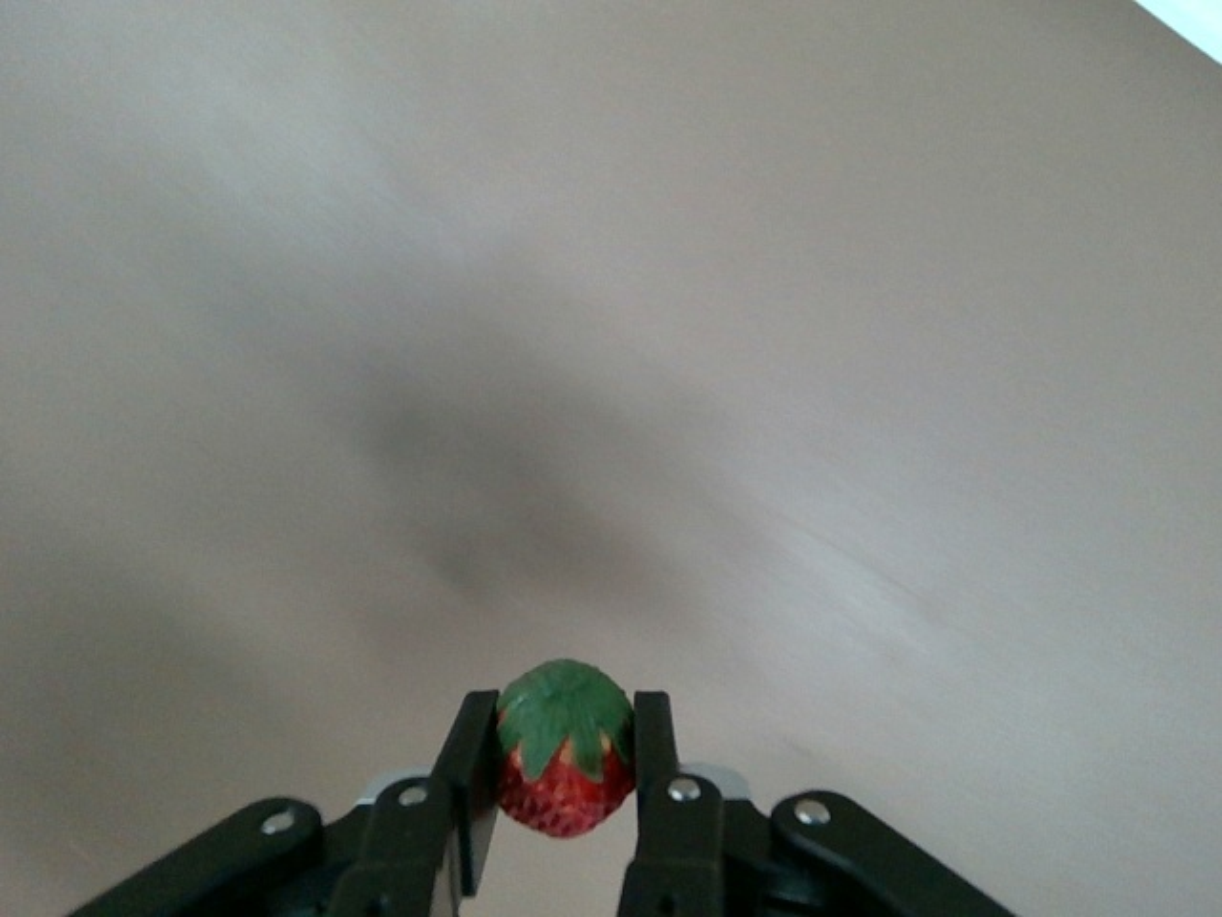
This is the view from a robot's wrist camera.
Along the camera's viewing axis, the red strawberry at x=560, y=768 is 13.5 cm out.
For the red strawberry at x=560, y=768, the width is 2.5 cm.
